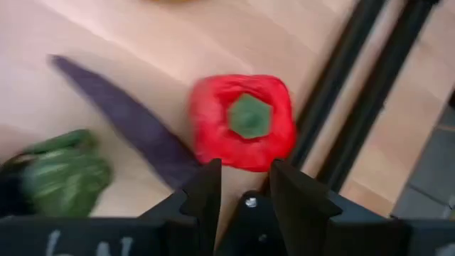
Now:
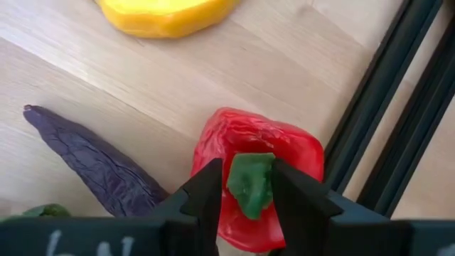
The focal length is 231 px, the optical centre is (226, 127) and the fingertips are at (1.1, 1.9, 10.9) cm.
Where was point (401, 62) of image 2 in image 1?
[368, 28]
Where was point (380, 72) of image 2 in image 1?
[350, 38]
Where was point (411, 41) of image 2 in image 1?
[377, 9]
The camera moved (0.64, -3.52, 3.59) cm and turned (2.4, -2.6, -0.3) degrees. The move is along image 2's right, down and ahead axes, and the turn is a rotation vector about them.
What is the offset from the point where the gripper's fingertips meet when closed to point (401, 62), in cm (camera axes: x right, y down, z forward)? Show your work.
Match in image 1: (368, 28)
Lens distortion: small
With the camera's turn undone = (368, 28) rotated by (-2.4, 2.6, 0.3) degrees = (381, 37)
Disparity in y = 37 - 62 = -25 px
Pixels from centre = 37 - 127 = -90 px
Depth = (focal length · move down - pixels from centre · move ahead) / disparity = (231 · (-3.52) - (-90) · 3.59) / (-25) = (-813.12 - (-323.1)) / (-25) = -490.02 / (-25) = 19.6 cm
Right of the camera ≈ 15.0 cm
Down from the camera ≈ -5.6 cm
Offset = (right, down, depth) - fingertips = (15.0, -5.6, 19.6) - (1.1, 1.9, 10.9) = (13.9, -7.5, 8.7) cm
Between the fingers? no
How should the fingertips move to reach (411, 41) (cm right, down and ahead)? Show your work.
Match in image 1: (377, 9)
Lens distortion: small
With the camera's turn undone = (377, 9) rotated by (-2.4, 2.6, 0.3) degrees = (390, 18)
Disparity in y = 18 - 41 = -23 px
Pixels from centre = 18 - 127 = -109 px
Depth = (focal length · move down - pixels from centre · move ahead) / disparity = (231 · (-3.52) - (-109) · 3.59) / (-23) = (-813.12 - (-391.31)) / (-23) = -421.81 / (-23) = 18.3 cm
Right of the camera ≈ 14.8 cm
Down from the camera ≈ -6.9 cm
Offset = (right, down, depth) - fingertips = (14.8, -6.9, 18.3) - (1.1, 1.9, 10.9) = (13.7, -8.8, 7.4) cm
Between the fingers? no
